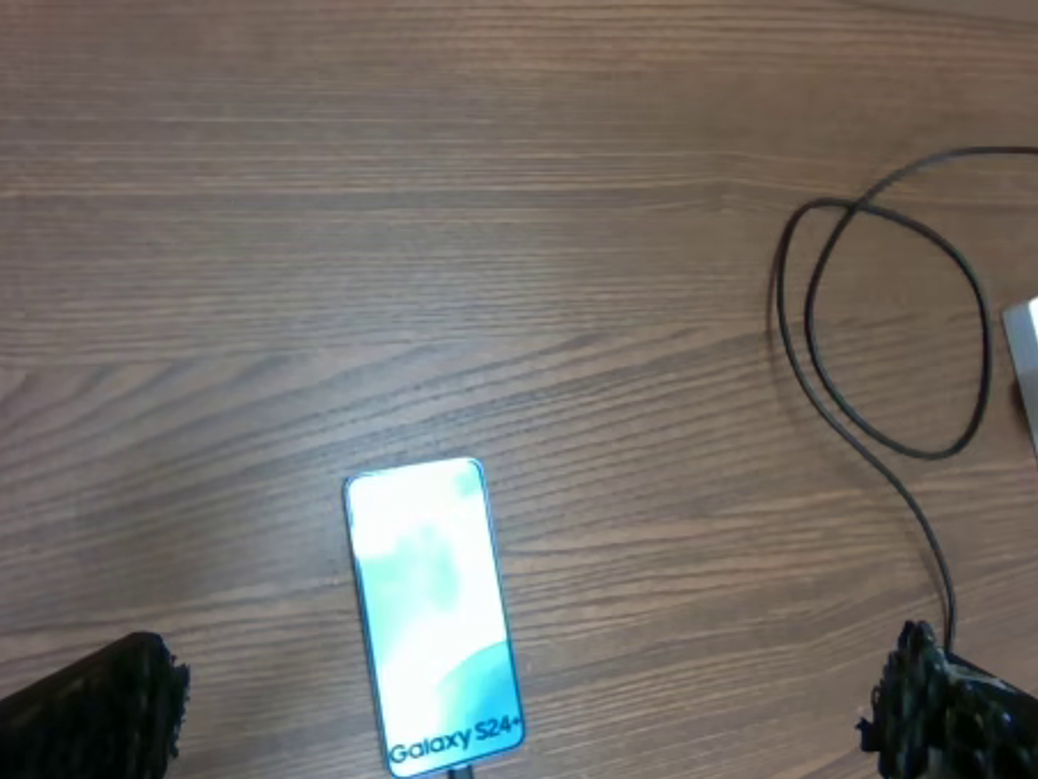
Taking its longest dimension, the smartphone at (x=438, y=649) measures about 16 cm.
Looking through the camera, the smartphone at (x=438, y=649) is about 40 cm away.
Measured across, the smartphone at (x=438, y=649) comes to 7 cm.
